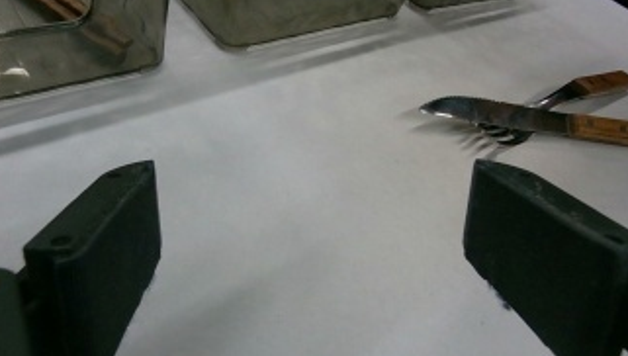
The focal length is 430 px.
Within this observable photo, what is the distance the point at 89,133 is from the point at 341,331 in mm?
119

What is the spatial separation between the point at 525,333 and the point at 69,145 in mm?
186

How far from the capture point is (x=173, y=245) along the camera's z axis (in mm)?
143

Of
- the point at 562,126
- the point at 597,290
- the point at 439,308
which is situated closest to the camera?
the point at 597,290

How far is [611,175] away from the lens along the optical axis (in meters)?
0.26

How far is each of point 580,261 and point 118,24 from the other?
0.17 meters

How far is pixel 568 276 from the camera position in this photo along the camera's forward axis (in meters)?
0.08

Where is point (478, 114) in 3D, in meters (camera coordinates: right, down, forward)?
(0.087, -0.034, 0.232)

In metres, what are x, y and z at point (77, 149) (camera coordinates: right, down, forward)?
(-0.090, -0.011, 0.153)

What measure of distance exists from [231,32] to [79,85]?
0.08 metres

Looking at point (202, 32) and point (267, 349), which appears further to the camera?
point (202, 32)

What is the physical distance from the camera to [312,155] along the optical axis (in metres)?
0.19

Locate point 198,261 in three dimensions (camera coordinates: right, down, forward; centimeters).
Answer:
(-3.9, 2.8, 14.2)

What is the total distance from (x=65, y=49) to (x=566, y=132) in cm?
26.5

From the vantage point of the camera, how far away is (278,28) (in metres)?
0.23

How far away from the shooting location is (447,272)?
174 millimetres

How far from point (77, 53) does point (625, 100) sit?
36.7cm

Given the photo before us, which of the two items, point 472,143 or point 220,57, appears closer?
point 220,57

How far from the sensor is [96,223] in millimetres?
63

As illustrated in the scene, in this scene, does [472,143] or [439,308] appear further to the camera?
[472,143]

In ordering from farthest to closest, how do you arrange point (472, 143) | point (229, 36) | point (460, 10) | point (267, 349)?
point (460, 10), point (472, 143), point (229, 36), point (267, 349)

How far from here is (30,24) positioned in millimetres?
181

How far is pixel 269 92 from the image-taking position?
0.21 metres
